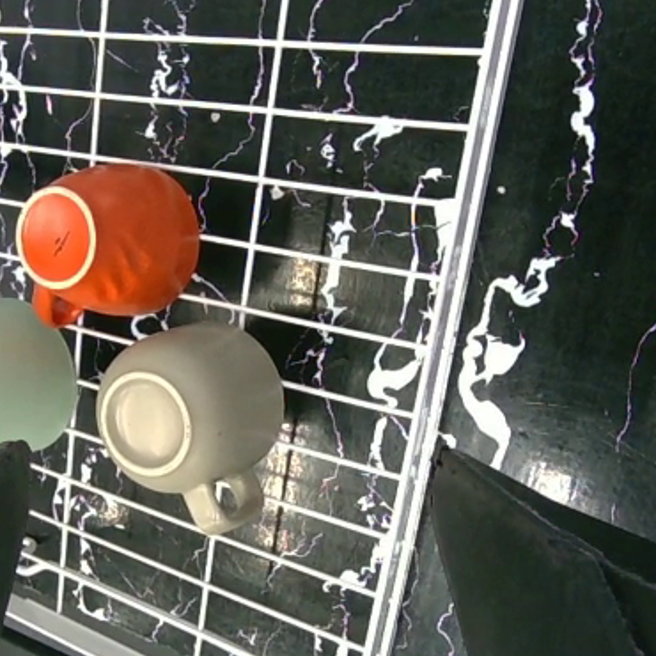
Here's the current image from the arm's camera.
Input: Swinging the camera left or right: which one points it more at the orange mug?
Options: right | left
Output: left
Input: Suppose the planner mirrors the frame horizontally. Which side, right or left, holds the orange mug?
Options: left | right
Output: right
